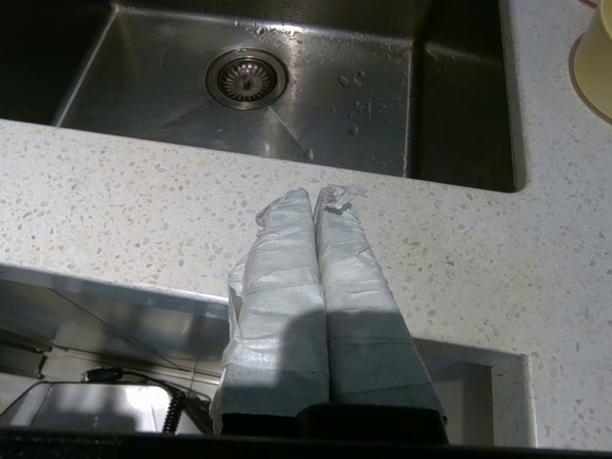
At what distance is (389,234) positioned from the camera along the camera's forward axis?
9.64 inches

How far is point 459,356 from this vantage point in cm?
22.7

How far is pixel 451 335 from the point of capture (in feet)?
0.725

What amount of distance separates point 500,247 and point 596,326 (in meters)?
0.061

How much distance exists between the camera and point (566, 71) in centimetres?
30.7

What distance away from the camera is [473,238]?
0.248m

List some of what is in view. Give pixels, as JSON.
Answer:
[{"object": "coiled cable", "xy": [174, 408]}]

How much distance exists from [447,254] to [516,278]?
0.039 metres

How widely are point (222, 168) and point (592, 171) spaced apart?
0.761ft

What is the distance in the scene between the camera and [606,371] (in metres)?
0.216

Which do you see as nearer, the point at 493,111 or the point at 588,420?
the point at 588,420

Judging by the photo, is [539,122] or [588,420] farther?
[539,122]

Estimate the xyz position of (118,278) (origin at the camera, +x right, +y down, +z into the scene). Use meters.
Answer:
(-0.105, 0.028, 0.222)

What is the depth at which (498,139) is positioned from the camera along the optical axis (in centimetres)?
31.0

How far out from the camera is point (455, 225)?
25.0cm

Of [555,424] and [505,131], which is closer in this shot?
[555,424]

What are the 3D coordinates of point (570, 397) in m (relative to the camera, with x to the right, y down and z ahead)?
(0.129, 0.083, 0.211)

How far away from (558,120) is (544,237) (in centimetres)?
9.2
